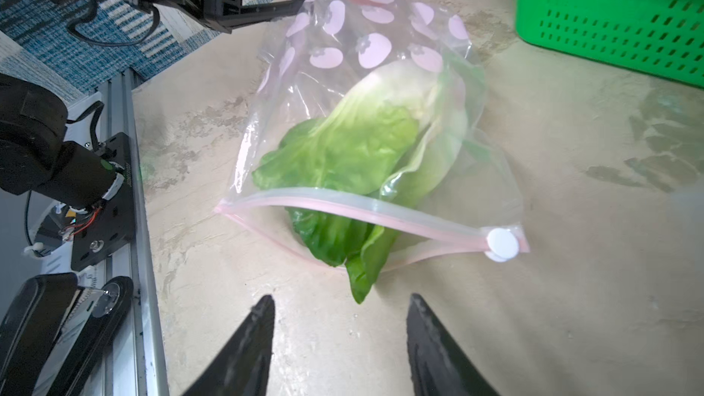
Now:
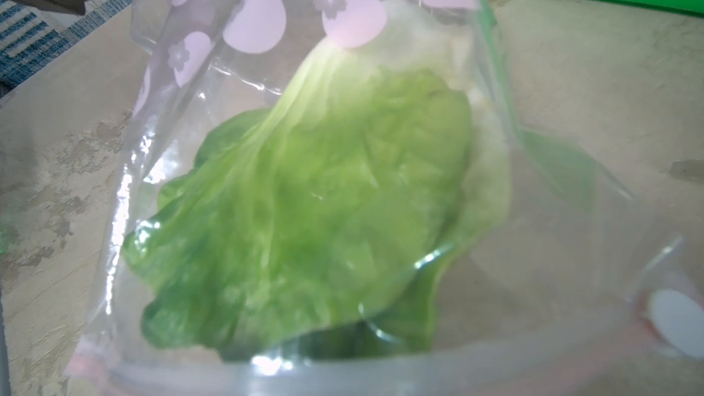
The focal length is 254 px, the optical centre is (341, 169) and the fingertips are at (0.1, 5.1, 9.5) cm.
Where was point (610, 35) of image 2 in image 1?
[571, 80]
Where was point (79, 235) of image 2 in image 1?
[193, 173]
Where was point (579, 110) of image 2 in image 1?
[536, 128]
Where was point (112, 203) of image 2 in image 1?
[215, 157]
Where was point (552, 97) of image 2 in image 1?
[519, 118]
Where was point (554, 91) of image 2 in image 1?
[522, 114]
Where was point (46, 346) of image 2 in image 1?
[173, 233]
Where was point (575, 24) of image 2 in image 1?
[548, 70]
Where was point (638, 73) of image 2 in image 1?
[583, 108]
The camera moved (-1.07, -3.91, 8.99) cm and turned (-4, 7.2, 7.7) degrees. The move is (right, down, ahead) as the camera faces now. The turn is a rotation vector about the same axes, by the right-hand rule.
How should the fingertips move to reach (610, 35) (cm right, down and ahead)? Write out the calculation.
In image 1: (571, 80)
Lens distortion: small
With the camera's turn undone = (571, 80) rotated by (4, -7.2, -7.7) degrees = (511, 43)
Disparity in x = 511 − 610 = -99 px
Pixels from centre = 511 − 341 = 170 px
Depth = (focal length × move right − pixels from centre × move ahead) / disparity = (254 × (-1.07) − 170 × 8.99) / (-99) = (-271.78 − 1528.3) / (-99) = -1800.08 / (-99) = 18.2 cm
Right of the camera ≈ 19.3 cm
Down from the camera ≈ -9.0 cm
Offset = (right, down, depth) − fingertips = (19.3, -9.0, 18.2) − (0.1, 5.1, 9.5) = (19.2, -14.1, 8.7) cm
Is that point where the fingertips would close? no
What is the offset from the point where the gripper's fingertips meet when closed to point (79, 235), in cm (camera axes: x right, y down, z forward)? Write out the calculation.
In image 1: (193, 173)
Lens distortion: small
With the camera's turn undone = (193, 173) rotated by (4, -7.2, -7.7) degrees = (148, 179)
Disparity in x = 148 − 79 = 69 px
Pixels from centre = 148 − 341 = -193 px
Depth = (focal length × move right − pixels from centre × move ahead) / disparity = (254 × (-1.07) − (-193) × 8.99) / 69 = (-271.78 − (-1735.07)) / 69 = 1463.29 / 69 = 21.2 cm
Right of the camera ≈ -22.0 cm
Down from the camera ≈ 5.2 cm
Offset = (right, down, depth) − fingertips = (-22.0, 5.2, 21.2) − (0.1, 5.1, 9.5) = (-22.1, 0.1, 11.7) cm
Is that point where the fingertips would close? no
